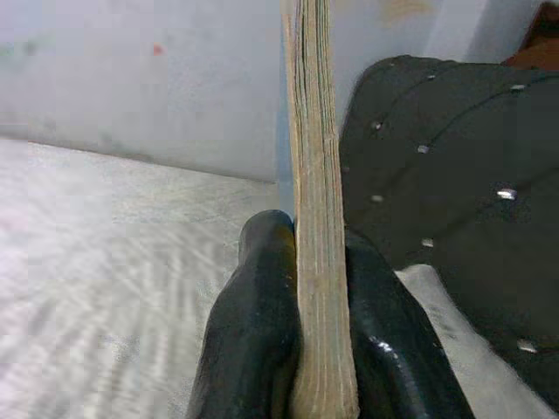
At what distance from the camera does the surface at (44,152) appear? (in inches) ~46.7 in
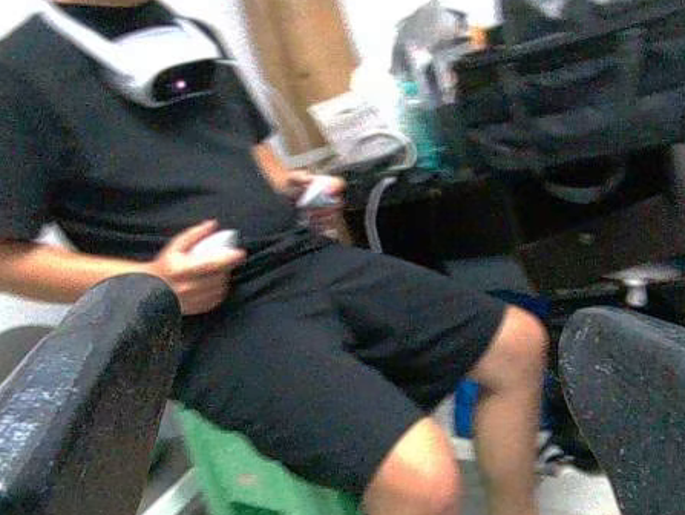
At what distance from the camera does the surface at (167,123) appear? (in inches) ~35.8 in
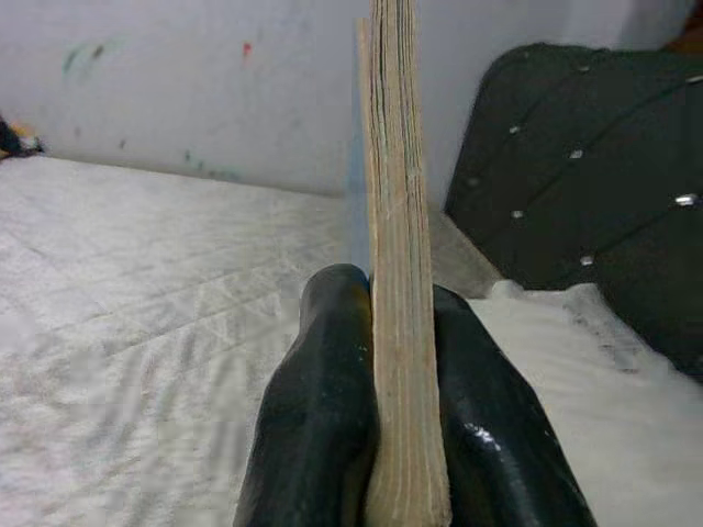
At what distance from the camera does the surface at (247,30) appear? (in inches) ~48.8 in
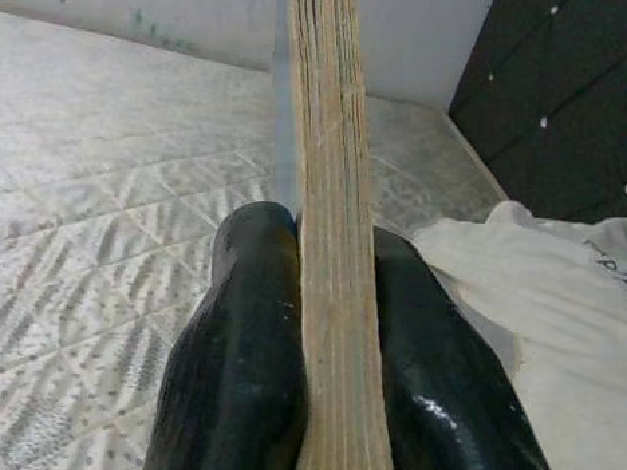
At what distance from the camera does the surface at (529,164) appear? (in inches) ~42.6 in
